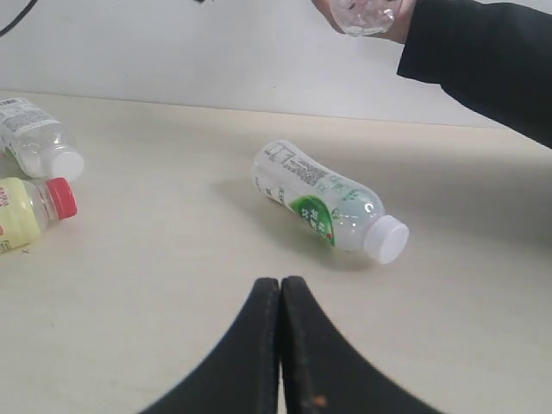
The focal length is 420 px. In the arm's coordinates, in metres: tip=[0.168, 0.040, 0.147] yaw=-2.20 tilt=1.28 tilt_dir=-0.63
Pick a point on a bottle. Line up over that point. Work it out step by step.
Bottle: at (341, 209)
Where the gripper would land: below the image
Gap right in the image ≈ 0.062 m
Gap up in the image ≈ 0.205 m
Image right, in the arm's axes = (cos(yaw), sin(yaw)) = (cos(-2.20), sin(-2.20)) = (-0.589, -0.808)
Image up, in the arm's axes = (-sin(yaw), cos(yaw)) = (0.808, -0.589)
Move = gap right × image right + gap up × image up = 0.062 × (-0.589, -0.808) + 0.205 × (0.808, -0.589) = (0.129, -0.171) m
Target = tip + move = (0.168, 0.040) + (0.129, -0.171) = (0.297, -0.131) m
Length of the move = √(0.129² + (-0.171)²) = 0.214 m
Lined up to begin with (within 0.02 m)? 0.214 ≥ 0.02, so no
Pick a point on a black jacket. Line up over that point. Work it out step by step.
Black jacket: at (487, 52)
Where the gripper would land: below the image
Gap right in the image ≈ 0.195 m
Gap up in the image ≈ 0.310 m
Image right, in the arm's axes = (cos(yaw), sin(yaw)) = (cos(-2.20), sin(-2.20)) = (-0.589, -0.808)
Image up, in the arm's axes = (-sin(yaw), cos(yaw)) = (0.808, -0.589)
Move = gap right × image right + gap up × image up = 0.195 × (-0.589, -0.808) + 0.310 × (0.808, -0.589) = (0.136, -0.340) m
Target = tip + move = (0.168, 0.040) + (0.136, -0.340) = (0.304, -0.300) m
Length of the move = √(0.136² + (-0.340)²) = 0.366 m
Lined up to begin with (within 0.02 m)? 0.366 ≥ 0.02, so no
